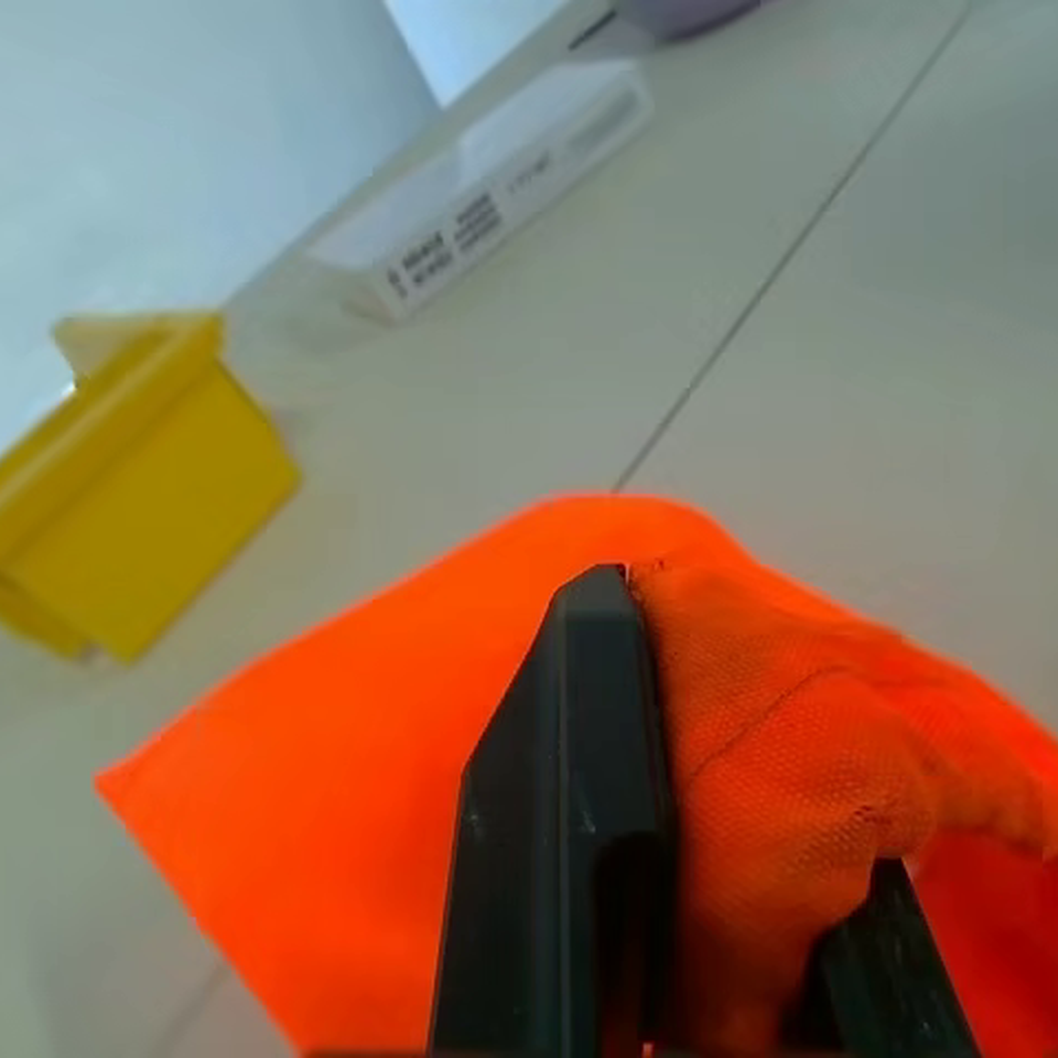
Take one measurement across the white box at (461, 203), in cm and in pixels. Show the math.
Actual size ≈ 19.7 cm
Opposite edges: (342, 292), (638, 74)
Apparent size = √((638 − 342)² + (292 − 74)²) = 368 px
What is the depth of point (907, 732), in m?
0.065
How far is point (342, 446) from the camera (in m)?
0.372
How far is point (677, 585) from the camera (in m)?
0.085
